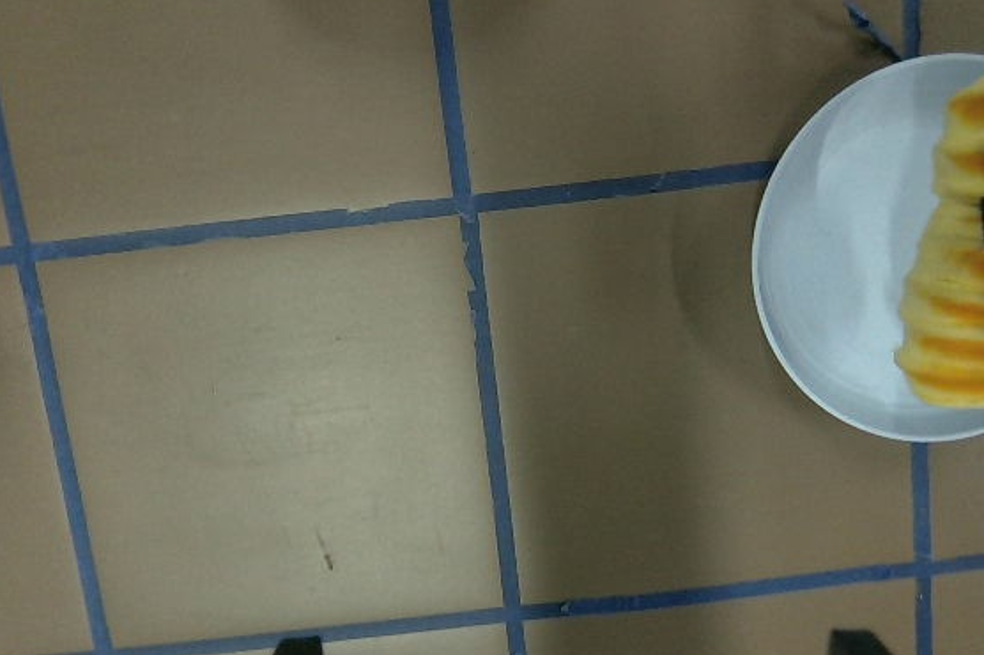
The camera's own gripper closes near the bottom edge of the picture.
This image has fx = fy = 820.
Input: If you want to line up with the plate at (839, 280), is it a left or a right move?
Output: Pretty sure it's right.
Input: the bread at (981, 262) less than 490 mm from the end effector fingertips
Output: Yes
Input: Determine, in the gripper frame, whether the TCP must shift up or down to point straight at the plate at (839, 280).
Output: Move the gripper up.
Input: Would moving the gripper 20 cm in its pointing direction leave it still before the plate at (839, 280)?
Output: Yes
